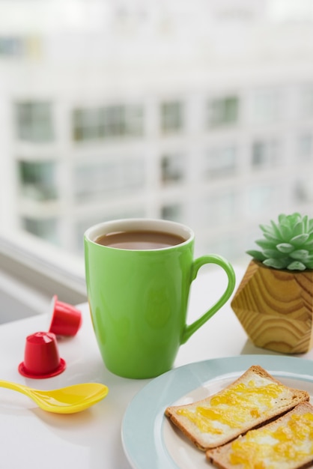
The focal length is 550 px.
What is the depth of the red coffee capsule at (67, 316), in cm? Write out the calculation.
Opposite edges: (56, 295), (56, 335)
Actual span: about 4.6 cm
Span in the image = 335 - 295 = 40 px
Depth = focal length * actual span / span in the image = 550 * 4.6 / 40 = 63.2 cm
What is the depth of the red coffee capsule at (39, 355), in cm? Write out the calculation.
Opposite edges: (18, 366), (65, 366)
Actual span: about 4.8 cm
Span in the image = 65 - 18 = 47 px
Depth = focal length * actual span / span in the image = 550 * 4.8 / 47 = 56.2 cm
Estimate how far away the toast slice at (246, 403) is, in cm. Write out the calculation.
Opposite edges: (195, 444), (303, 391)
Actual span: about 10.2 cm
Span in the image = sqrt((303 - 195)^2 + (444 - 391)^2) = 120 px
Depth = focal length * actual span / span in the image = 550 * 10.2 / 120 = 46.8 cm
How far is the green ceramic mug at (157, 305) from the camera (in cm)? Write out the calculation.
Opposite edges: (152, 219), (152, 378)
Actual span: about 15.2 cm
Span in the image = 378 - 219 = 159 px
Depth = focal length * actual span / span in the image = 550 * 15.2 / 159 = 52.6 cm
